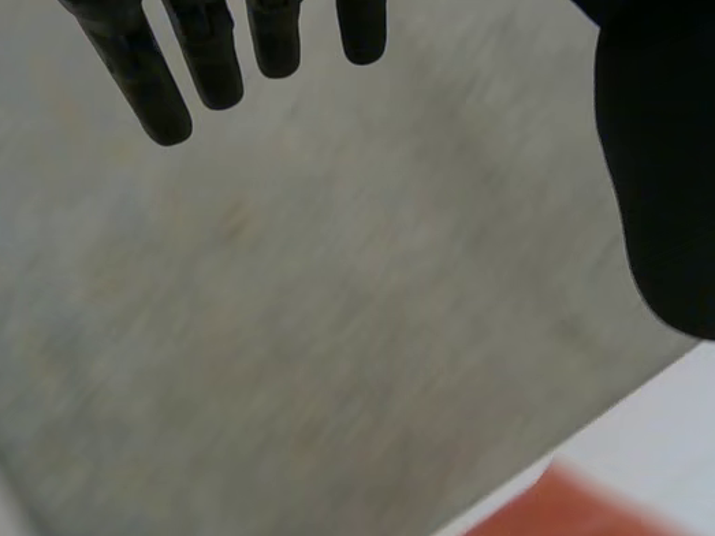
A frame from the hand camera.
Prompt: What's the z-distance of the spot at (118, 300) from the camera, in centimeters?
Response: 56.8

Prompt: Compute the depth of the spot at (0, 483) in camera coordinates. Give it in centimeters.
Response: 54.1

Prompt: What is the Euclidean distance between the spot at (647, 521) and the spot at (118, 300), in centimeters?
Response: 53.3

Prompt: Estimate how far the spot at (671, 434) lies from the spot at (527, 357) in the physical scene. Give it in centimeters.
Response: 17.2

